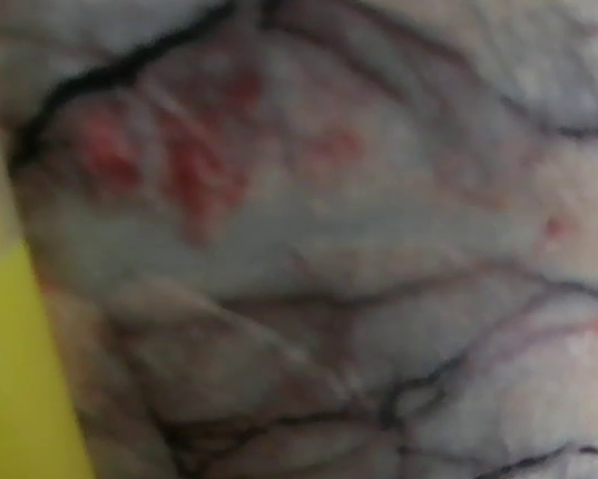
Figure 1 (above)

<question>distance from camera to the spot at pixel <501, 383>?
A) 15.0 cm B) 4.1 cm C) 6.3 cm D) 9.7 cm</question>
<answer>D</answer>
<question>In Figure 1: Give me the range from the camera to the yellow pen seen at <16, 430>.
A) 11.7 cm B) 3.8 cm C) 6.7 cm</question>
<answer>C</answer>
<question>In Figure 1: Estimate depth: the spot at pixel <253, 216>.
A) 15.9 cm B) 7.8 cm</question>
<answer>B</answer>
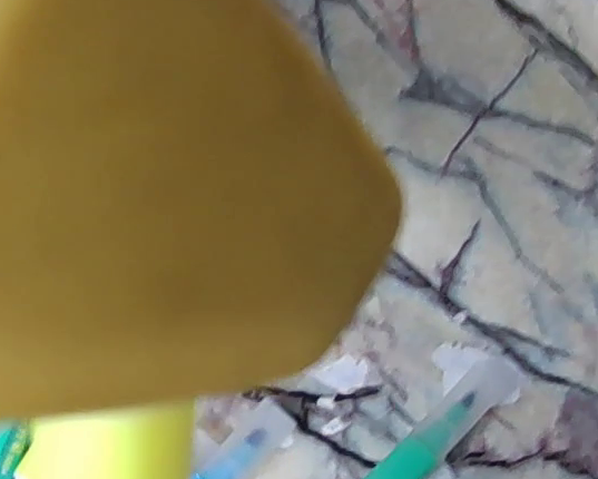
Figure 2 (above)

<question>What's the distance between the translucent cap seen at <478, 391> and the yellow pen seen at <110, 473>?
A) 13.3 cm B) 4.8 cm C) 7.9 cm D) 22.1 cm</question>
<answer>D</answer>
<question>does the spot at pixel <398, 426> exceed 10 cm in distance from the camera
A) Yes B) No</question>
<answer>A</answer>
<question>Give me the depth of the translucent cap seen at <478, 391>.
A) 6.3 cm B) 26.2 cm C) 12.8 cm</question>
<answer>B</answer>
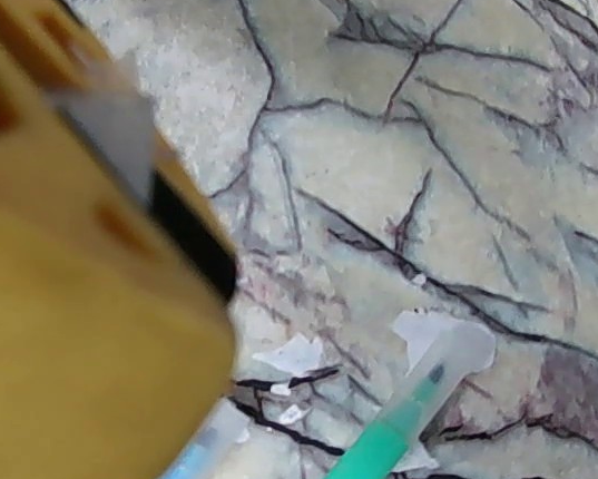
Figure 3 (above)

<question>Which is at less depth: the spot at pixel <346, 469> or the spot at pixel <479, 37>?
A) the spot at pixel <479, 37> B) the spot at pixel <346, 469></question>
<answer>B</answer>
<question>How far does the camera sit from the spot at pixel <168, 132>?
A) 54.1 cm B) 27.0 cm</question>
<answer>B</answer>
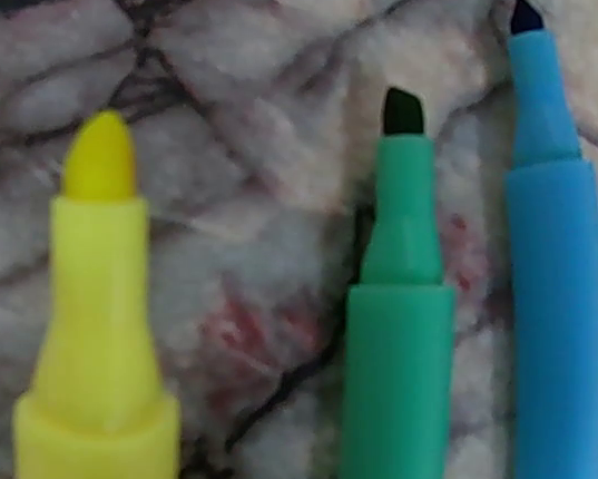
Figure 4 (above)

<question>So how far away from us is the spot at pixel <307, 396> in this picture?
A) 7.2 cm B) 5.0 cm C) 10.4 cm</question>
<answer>C</answer>
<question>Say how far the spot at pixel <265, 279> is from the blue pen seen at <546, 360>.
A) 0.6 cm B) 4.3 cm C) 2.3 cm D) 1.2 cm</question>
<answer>B</answer>
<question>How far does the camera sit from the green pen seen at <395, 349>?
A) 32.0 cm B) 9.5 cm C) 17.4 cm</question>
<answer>B</answer>
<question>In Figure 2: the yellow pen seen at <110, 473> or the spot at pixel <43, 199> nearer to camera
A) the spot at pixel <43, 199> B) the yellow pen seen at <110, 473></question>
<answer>A</answer>
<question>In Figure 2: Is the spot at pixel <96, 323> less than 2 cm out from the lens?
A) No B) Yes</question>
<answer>A</answer>
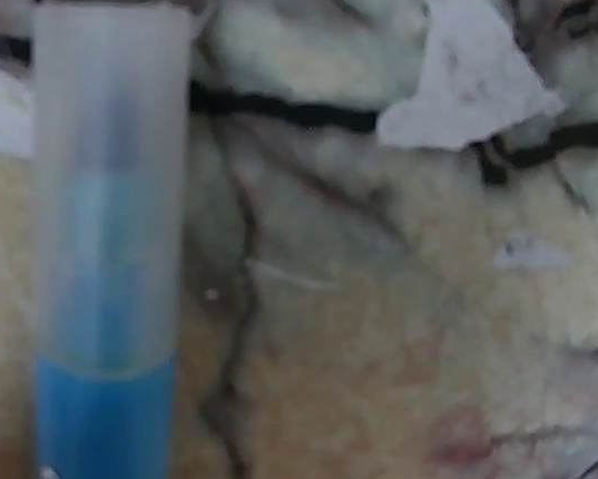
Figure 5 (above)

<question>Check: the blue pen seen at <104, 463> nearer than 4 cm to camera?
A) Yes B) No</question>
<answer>B</answer>
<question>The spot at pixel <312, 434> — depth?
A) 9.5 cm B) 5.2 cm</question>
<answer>A</answer>
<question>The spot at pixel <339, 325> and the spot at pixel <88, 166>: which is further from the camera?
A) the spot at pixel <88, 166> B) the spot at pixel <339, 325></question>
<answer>B</answer>
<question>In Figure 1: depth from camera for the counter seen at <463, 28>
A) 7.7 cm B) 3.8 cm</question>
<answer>A</answer>
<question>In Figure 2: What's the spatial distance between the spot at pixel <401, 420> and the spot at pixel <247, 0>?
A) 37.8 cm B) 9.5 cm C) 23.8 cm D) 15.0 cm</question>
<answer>C</answer>
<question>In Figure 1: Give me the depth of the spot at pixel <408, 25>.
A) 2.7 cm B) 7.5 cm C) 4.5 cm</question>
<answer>B</answer>
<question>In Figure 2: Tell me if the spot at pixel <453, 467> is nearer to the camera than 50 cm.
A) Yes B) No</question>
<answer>A</answer>
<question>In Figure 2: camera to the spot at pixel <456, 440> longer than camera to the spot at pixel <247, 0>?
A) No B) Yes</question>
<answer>B</answer>
